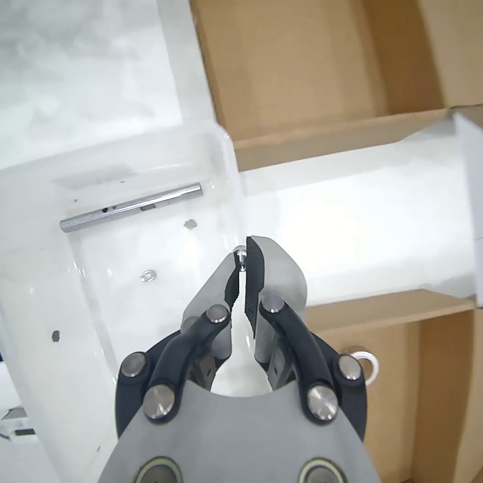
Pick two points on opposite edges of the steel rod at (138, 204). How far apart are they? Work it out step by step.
Physical size: about 15.7 cm
Edges: (59, 226), (201, 188)
Apparent size = sqrt((201 - 59)^2 + (226 - 188)^2) = 147 px
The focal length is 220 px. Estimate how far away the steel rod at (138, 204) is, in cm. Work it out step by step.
Depth = focal length * physical size / apparent size = 220 * 15.7 / 147 = 23.5 cm
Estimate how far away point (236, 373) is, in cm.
26.8
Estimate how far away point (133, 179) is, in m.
0.237
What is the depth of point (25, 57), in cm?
21.6
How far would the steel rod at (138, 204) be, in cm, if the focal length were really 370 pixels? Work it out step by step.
Depth = focal length * physical size / apparent size = 370 * 15.7 / 147 = 39.5 cm
